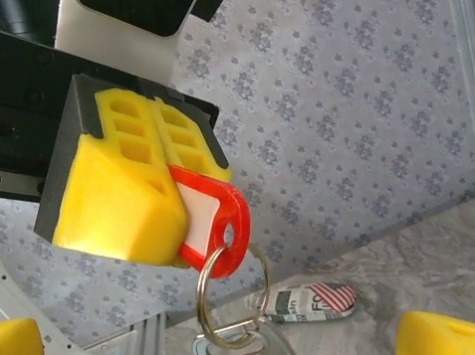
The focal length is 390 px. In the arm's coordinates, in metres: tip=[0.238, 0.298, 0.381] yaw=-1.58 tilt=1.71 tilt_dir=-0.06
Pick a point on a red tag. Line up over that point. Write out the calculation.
Red tag: at (211, 208)
Spot straight below the gripper: (218, 333)
Gap right in the picture ≈ 0.009 m
Gap up in the picture ≈ 0.008 m
Picture right, in the arm's axes = (cos(yaw), sin(yaw)) = (cos(-1.58), sin(-1.58)) = (-0.009, -1.000)
Picture up, in the arm's axes = (-sin(yaw), cos(yaw)) = (1.000, -0.009)
Move = gap right × picture right + gap up × picture up = 0.009 × (-0.009, -1.000) + 0.008 × (1.000, -0.009) = (0.008, -0.009) m
New position = tip + move = (0.238, 0.298) + (0.008, -0.009) = (0.246, 0.289) m
Distance to move = √(0.008² + (-0.009)²) = 0.012 m
Lined up already (within 0.02 m)? 0.012 < 0.02, so yes
